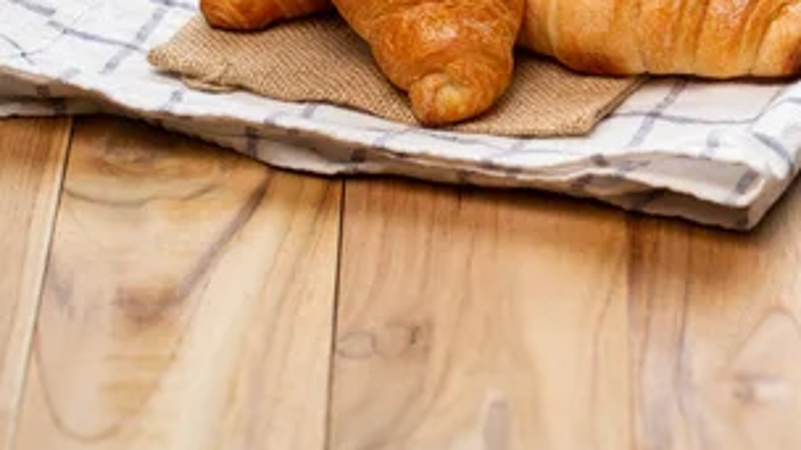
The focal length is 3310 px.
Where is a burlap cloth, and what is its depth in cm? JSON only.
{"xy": [359, 80], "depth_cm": 137.9}
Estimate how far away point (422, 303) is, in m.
1.300
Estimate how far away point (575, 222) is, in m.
1.337
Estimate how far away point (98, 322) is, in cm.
129.4
